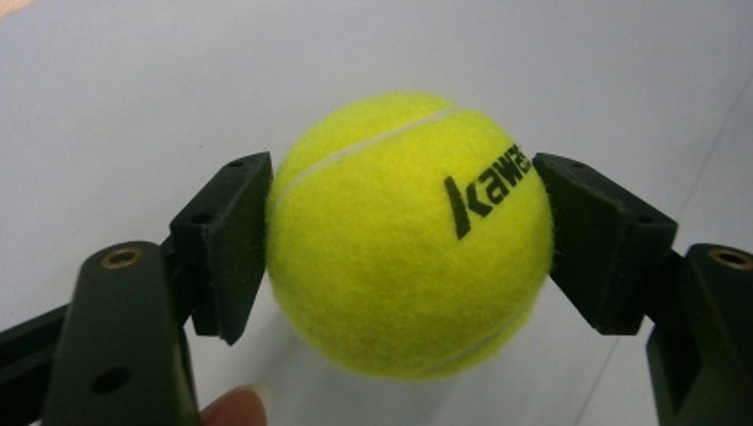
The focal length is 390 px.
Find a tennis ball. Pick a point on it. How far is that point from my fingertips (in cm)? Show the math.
Where the fingertips would meet: at (393, 196), depth ≈ 10.8 cm
Tennis ball: at (409, 213), depth ≈ 7.5 cm
Ahead = object depth - fingertip depth = 7.5 - 10.8 = -3.3 cm
Right of the fingertips ≈ 0.2 cm
Down from the fingertips ≈ 0.5 cm
Distance = sqrt(ahead^2 + right^2 + down^2) = sqrt((-3.3)^2 + 0.2^2 + 0.5^2) = 3.3 cm
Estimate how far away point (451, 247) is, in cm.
7.6
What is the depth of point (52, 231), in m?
0.145
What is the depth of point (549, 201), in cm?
10.1
